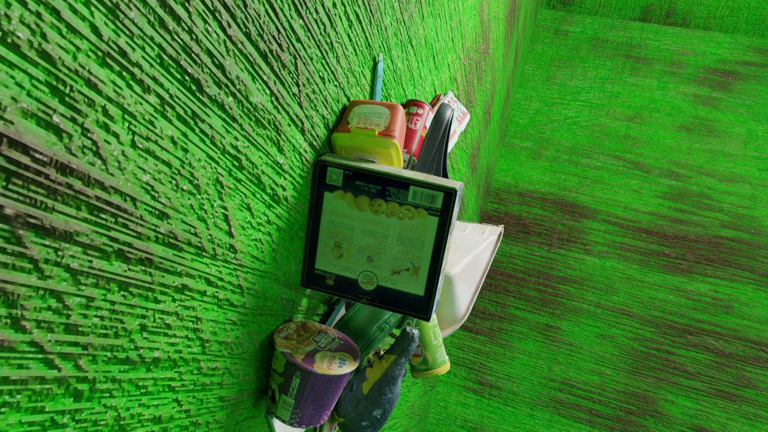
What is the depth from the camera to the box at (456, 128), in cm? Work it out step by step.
Edges: (430, 102), (460, 133)
True size across the view ≈ 9.1 cm
Apparent size = √((460 − 430)² + (133 − 102)²) = 43 px
Focal length ≈ 550 px
Depth = focal length × true size ÷ apparent size = 550 × 9.1 ÷ 43 = 116.4 cm
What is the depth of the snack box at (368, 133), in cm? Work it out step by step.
Edges: (331, 134), (405, 133)
True size across the view ≈ 9.7 cm
Apparent size = √((405 − 331)² + (134 − 133)²) = 74 px
Depth = focal length × true size ÷ apparent size = 550 × 9.7 ÷ 74 = 72.1 cm
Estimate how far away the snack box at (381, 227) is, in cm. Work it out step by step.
Edges: (307, 221), (447, 251)
True size across the view ≈ 18.3 cm
Apparent size = √((447 − 307)² + (251 − 221)²) = 143 px
Depth = focal length × true size ÷ apparent size = 550 × 18.3 ÷ 143 = 70.4 cm
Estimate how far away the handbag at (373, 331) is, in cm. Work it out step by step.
Edges: (404, 316), (360, 365)
True size across the view ≈ 10.3 cm
Apparent size = √((404 − 360)² + (365 − 316)²) = 66 px
Depth = focal length × true size ÷ apparent size = 550 × 10.3 ÷ 66 = 85.8 cm
